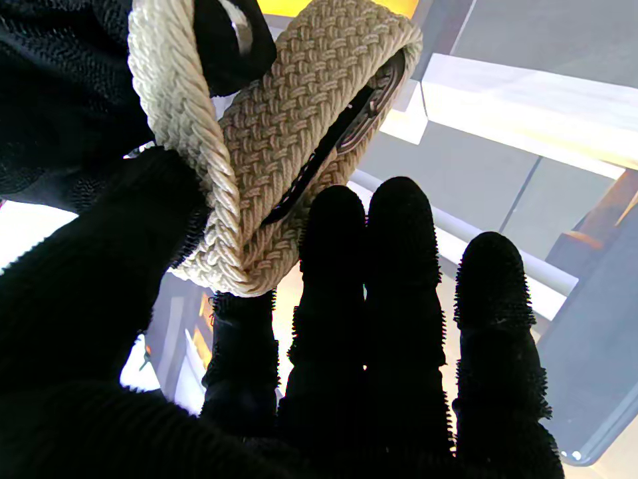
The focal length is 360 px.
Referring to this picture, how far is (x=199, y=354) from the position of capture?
0.915m

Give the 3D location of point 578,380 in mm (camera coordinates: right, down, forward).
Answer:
(228, 123, 307)

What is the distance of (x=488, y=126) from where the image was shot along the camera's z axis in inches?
14.86

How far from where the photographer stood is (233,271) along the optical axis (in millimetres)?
107

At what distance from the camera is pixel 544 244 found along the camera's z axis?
0.333 metres

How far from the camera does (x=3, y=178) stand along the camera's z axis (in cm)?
13.2

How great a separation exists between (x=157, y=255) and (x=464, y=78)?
1.358 feet

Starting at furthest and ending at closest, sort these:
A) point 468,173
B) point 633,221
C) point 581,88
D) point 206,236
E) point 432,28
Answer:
point 432,28 > point 468,173 > point 581,88 > point 633,221 > point 206,236

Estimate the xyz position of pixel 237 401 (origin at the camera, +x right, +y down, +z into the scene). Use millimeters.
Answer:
(-26, 53, 117)

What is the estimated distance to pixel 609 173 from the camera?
0.301 metres

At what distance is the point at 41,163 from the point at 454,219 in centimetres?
36.6

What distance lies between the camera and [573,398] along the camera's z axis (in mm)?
309

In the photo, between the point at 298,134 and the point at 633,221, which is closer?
the point at 298,134

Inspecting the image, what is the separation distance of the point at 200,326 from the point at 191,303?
0.256 feet

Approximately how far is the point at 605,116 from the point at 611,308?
0.530ft

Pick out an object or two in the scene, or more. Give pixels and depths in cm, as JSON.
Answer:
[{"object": "beige braided belt", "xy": [283, 147], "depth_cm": 10.8}]

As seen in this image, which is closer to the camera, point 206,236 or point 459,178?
point 206,236

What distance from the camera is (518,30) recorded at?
360 mm
